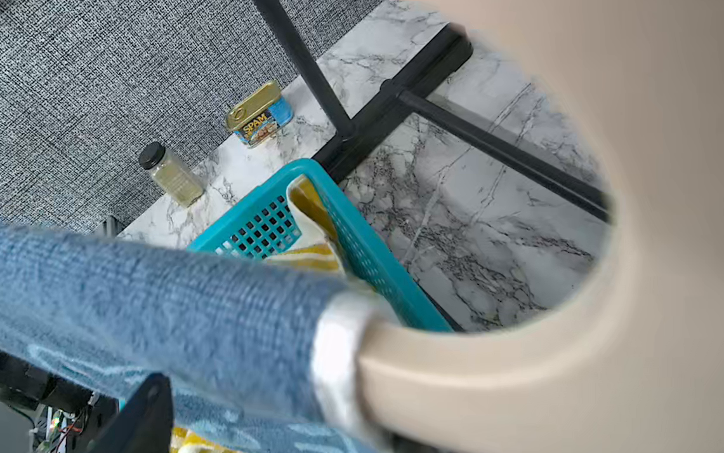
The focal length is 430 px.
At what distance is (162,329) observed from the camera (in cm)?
8.1

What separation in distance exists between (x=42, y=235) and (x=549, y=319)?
10.8 centimetres

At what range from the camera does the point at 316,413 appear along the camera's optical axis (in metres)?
0.07

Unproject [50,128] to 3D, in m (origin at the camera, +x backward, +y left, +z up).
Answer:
(-0.607, 0.514, 0.148)

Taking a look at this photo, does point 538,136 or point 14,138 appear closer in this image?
point 538,136

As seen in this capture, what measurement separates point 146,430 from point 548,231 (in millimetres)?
393

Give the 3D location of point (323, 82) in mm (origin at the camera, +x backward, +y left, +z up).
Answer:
(-467, 46, 154)

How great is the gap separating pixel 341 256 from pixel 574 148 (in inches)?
9.60

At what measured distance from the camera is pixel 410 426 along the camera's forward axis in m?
0.07

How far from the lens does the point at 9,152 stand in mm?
595

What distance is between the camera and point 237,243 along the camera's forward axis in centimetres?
45.1

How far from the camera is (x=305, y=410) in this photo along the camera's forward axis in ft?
0.25

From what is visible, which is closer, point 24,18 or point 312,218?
point 312,218

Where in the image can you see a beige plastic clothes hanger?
(676,183)

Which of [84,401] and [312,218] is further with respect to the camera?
[84,401]

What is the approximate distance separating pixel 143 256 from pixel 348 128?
448 millimetres

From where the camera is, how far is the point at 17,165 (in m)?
0.61

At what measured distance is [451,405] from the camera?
68mm
